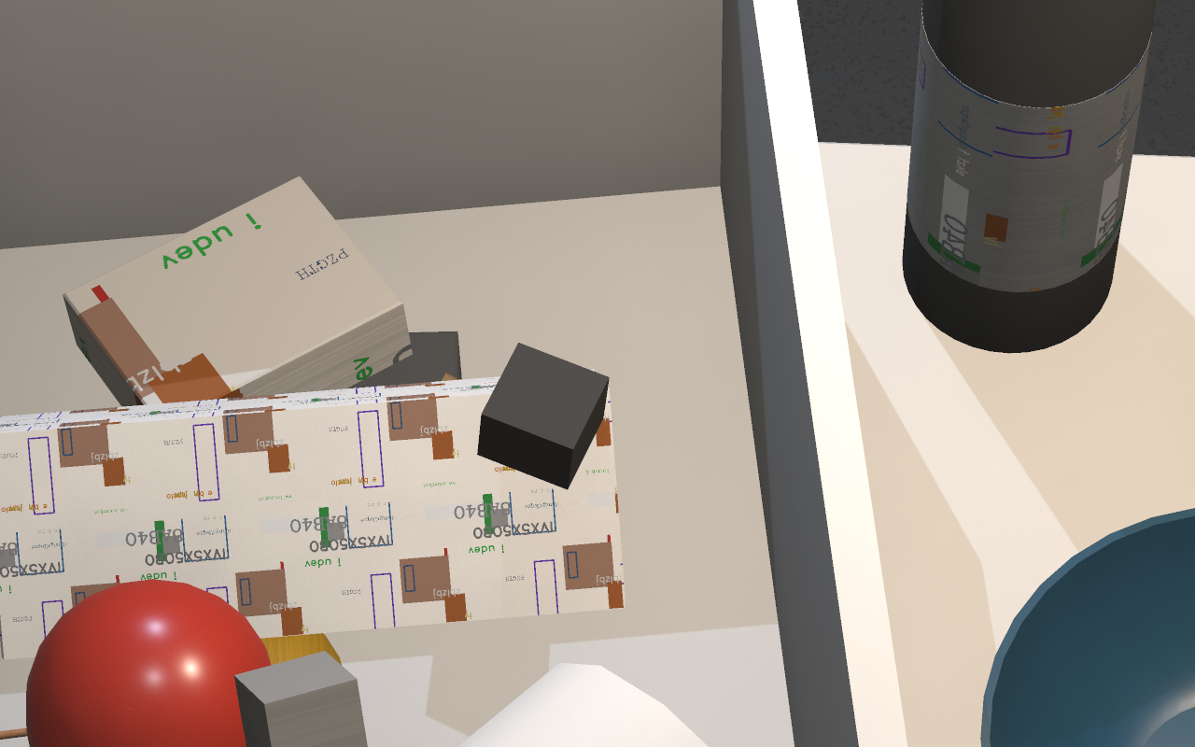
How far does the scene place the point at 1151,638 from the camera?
4.649ft

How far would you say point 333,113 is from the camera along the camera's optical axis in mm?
1471

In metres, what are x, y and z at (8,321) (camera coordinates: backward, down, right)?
(-1.506, -0.019, -0.211)

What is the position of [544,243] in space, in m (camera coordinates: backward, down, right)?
(-1.520, -0.047, -0.019)

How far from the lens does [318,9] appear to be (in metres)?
1.419

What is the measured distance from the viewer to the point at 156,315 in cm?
141.6

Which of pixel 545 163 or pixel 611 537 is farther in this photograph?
pixel 545 163

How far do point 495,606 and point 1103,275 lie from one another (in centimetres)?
29.2

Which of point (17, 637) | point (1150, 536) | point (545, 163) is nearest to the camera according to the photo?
point (17, 637)

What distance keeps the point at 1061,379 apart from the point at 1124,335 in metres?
0.030

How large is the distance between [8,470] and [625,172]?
0.310m

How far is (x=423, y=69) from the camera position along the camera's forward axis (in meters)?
1.454

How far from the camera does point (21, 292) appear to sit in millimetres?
1512

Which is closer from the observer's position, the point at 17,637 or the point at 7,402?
the point at 17,637

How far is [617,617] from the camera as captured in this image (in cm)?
143.8

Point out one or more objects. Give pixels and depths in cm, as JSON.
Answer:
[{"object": "box", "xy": [242, 309], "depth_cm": 141.4}]

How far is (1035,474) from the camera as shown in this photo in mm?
1468

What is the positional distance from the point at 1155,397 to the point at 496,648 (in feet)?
0.827
